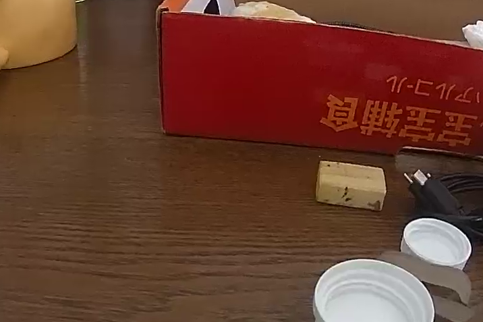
When shrinking the frame from the left edge only, which survives the crop longest, the yellow mug or the yellow soap bar?
a. the yellow mug
b. the yellow soap bar
b
Horizontally in the camera view, the space between the yellow mug and the yellow soap bar lies on which side of the yellow soap bar, left or right?
a. left
b. right
a
Two boxes are each made to snugly fit one item, the yellow mug or the yellow soap bar. Which box is made for the yellow mug, the smaller box or the bigger box?
a. the smaller box
b. the bigger box
b
Does the yellow soap bar need a smaller clear spot on the shelf than the yellow mug before the robot sets it down?
a. no
b. yes
b
